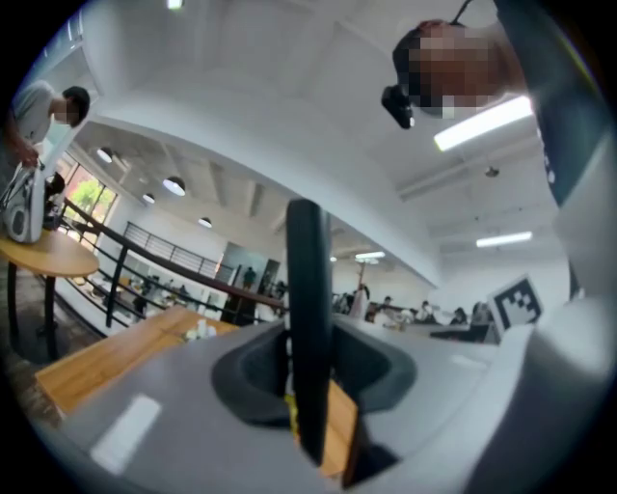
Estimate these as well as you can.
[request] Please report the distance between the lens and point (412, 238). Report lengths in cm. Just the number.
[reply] 270.4
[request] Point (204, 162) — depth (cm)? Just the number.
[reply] 324.6
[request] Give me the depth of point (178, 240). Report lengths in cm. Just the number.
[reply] 478.5
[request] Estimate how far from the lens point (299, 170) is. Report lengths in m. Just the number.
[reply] 1.619
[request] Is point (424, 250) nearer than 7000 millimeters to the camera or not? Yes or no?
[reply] Yes.
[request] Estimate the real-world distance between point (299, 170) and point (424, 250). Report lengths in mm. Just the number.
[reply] 3348
